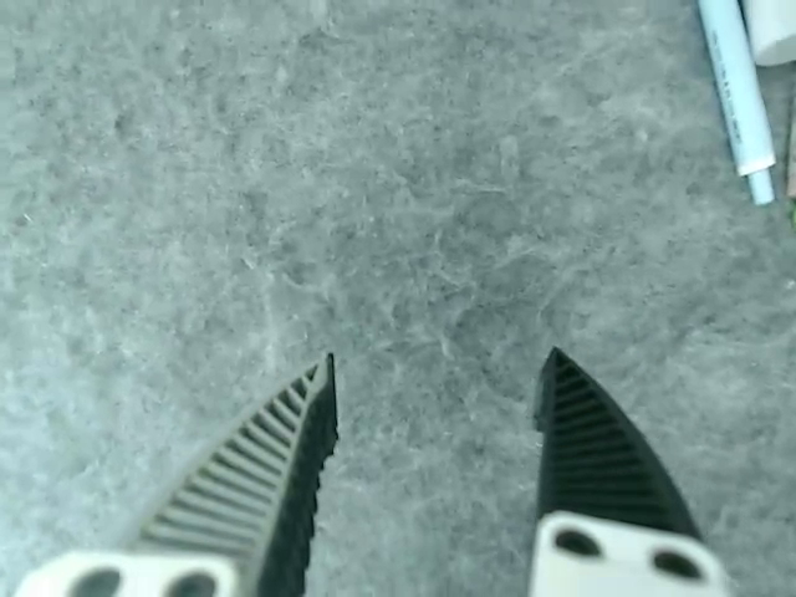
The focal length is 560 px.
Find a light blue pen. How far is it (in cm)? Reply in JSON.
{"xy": [736, 87], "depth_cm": 17.9}
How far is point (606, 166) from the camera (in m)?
0.18
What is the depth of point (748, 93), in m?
0.18
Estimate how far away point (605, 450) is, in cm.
9.6
